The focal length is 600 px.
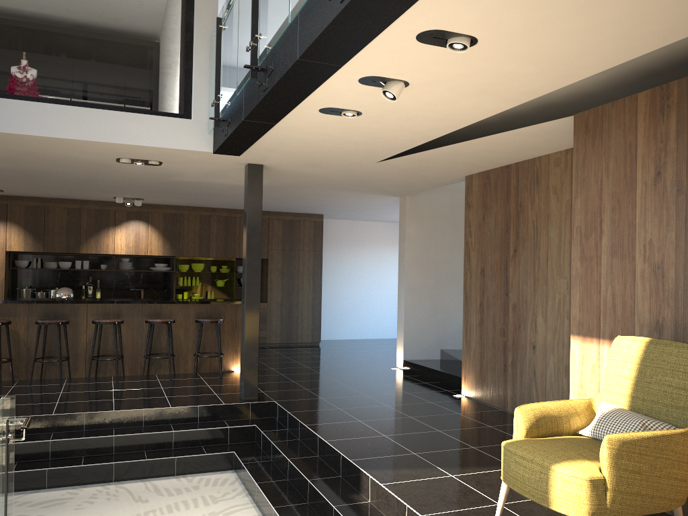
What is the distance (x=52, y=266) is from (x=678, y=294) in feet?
33.9

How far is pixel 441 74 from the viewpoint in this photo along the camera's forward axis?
12.1 ft

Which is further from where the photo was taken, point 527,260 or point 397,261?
point 397,261

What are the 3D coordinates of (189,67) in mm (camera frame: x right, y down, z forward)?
(-1607, -2070, 6208)

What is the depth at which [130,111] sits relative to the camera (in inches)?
236

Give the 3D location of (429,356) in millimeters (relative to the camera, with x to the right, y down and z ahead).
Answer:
(1337, 1409, 9299)

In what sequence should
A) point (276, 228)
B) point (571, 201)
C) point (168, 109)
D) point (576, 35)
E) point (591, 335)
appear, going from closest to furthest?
point (576, 35), point (591, 335), point (571, 201), point (276, 228), point (168, 109)

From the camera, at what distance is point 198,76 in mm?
6166

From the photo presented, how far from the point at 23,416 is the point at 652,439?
18.0 ft

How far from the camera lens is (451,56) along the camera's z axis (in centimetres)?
338

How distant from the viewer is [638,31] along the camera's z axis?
2994 millimetres

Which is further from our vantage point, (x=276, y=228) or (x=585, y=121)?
(x=276, y=228)

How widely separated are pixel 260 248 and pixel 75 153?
223 centimetres

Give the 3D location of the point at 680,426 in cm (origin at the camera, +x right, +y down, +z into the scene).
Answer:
(184, 88, 326)

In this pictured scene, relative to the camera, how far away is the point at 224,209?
37.9 feet

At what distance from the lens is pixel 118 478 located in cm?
560

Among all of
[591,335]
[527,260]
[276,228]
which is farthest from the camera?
[276,228]

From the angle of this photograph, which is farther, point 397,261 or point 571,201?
point 397,261

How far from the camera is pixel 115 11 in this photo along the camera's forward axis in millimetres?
26209

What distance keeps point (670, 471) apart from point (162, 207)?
9782 mm

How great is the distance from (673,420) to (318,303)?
925 centimetres

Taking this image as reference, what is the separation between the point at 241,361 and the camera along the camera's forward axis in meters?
6.84

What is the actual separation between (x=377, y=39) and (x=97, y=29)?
2798 cm
